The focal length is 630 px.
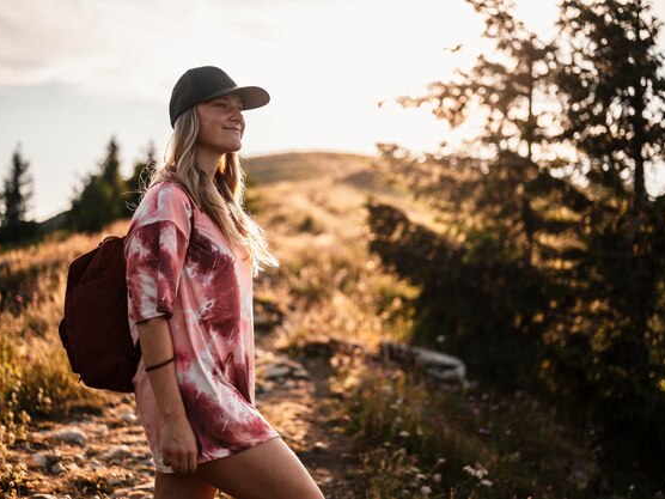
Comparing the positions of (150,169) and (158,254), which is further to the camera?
(150,169)

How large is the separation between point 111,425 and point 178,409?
3.75 meters

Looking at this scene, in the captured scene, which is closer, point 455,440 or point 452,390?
point 455,440

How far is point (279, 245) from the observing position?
15.9m

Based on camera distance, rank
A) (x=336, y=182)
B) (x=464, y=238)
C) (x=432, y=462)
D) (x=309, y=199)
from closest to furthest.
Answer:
(x=432, y=462)
(x=464, y=238)
(x=309, y=199)
(x=336, y=182)

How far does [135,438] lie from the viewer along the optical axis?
17.4 feet

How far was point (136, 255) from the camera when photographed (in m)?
2.25

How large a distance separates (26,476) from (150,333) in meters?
2.60

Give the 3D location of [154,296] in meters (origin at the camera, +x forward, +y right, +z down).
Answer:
(2.22, -0.64, 0.17)

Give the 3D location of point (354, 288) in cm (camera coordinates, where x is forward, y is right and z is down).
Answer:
(1281, 45, 81)

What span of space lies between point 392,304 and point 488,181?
2.96m

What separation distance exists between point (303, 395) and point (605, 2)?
523 centimetres

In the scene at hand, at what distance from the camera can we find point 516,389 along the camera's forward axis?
7805 mm

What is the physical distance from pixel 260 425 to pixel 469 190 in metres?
6.29

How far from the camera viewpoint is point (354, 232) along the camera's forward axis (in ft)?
68.0

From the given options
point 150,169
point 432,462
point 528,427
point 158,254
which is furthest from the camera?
point 528,427

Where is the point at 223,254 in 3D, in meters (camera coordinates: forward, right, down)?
(2.45, -0.43, 0.02)

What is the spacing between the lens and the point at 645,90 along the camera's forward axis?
6.36m

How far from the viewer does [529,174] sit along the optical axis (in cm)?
747

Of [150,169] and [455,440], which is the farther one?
[455,440]

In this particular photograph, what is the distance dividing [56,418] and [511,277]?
5.32m

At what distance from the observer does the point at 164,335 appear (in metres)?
2.22

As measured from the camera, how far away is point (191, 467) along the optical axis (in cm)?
223
